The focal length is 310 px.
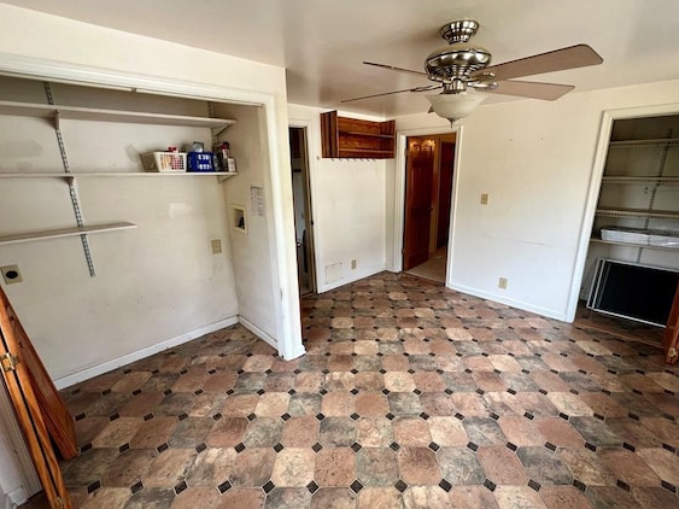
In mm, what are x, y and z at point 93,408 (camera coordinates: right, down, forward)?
(-1652, 1031, 2156)

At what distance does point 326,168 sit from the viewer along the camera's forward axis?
12.0 ft

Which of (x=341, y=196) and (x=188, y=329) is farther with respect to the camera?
(x=341, y=196)

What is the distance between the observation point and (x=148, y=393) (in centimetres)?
228

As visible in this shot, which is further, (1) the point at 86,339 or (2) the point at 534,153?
(2) the point at 534,153

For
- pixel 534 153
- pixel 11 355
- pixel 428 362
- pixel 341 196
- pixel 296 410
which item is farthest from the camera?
pixel 341 196

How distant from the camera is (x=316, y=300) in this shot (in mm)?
3756

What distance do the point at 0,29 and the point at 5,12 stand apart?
0.07 metres

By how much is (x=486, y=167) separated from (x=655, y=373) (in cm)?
229

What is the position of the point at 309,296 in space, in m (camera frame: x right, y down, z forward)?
(-0.37, 0.52, 3.91)

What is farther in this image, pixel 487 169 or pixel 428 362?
pixel 487 169

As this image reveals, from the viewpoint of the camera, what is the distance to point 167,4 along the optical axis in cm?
123

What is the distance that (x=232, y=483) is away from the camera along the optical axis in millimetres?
1626

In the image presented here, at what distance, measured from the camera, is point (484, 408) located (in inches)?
79.7

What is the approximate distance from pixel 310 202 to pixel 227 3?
2446 millimetres

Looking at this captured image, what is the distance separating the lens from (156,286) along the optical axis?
105 inches

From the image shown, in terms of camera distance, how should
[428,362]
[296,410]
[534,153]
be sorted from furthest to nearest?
[534,153] > [428,362] > [296,410]

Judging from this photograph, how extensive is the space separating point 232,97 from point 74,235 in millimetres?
1471

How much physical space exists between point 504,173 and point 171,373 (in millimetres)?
3643

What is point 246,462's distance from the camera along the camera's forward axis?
68.1 inches

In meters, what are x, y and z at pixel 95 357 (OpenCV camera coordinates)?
(-1.88, 0.79, 2.46)

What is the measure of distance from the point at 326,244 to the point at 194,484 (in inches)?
106

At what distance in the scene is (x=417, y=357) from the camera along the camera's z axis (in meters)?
2.57
